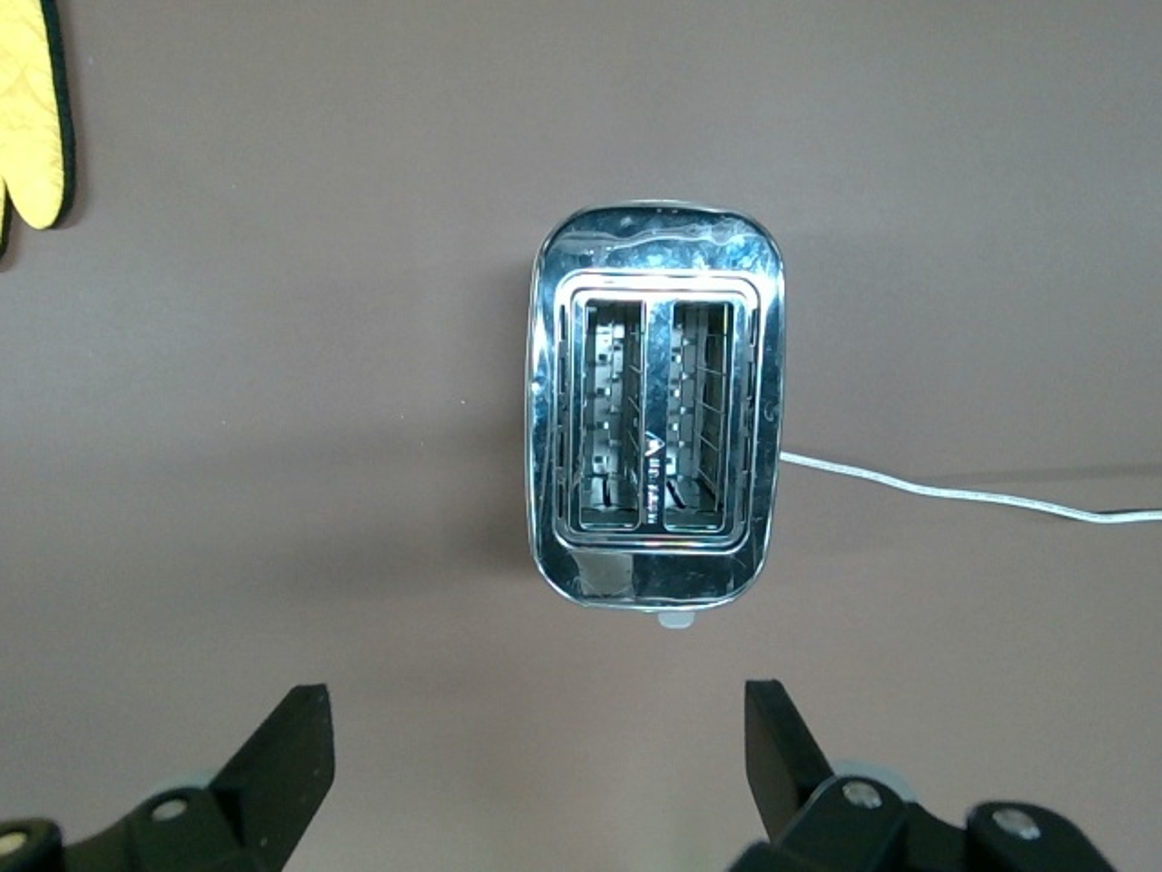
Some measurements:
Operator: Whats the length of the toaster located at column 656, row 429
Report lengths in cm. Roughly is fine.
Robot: Maybe 25 cm.
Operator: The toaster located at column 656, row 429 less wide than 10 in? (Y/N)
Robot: Y
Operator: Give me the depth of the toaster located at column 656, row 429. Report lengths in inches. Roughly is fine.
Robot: 17 in or so.
